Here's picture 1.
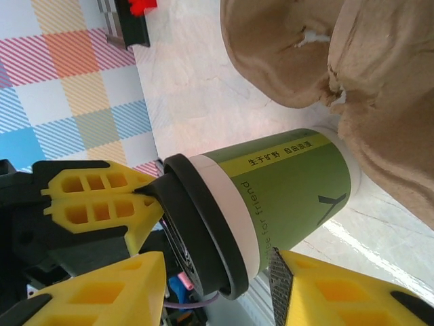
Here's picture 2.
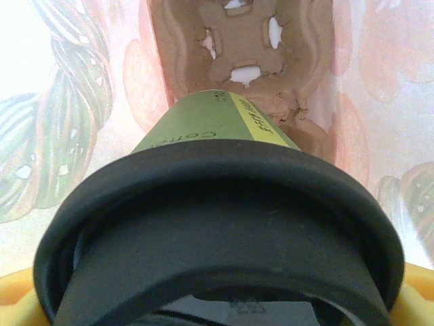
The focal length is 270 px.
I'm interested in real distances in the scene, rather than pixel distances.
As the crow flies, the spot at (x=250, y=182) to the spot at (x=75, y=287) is 1.8 inches.
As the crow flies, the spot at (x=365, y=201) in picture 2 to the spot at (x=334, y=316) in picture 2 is 1.0 inches.
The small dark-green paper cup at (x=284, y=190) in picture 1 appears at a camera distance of 5.5 inches.
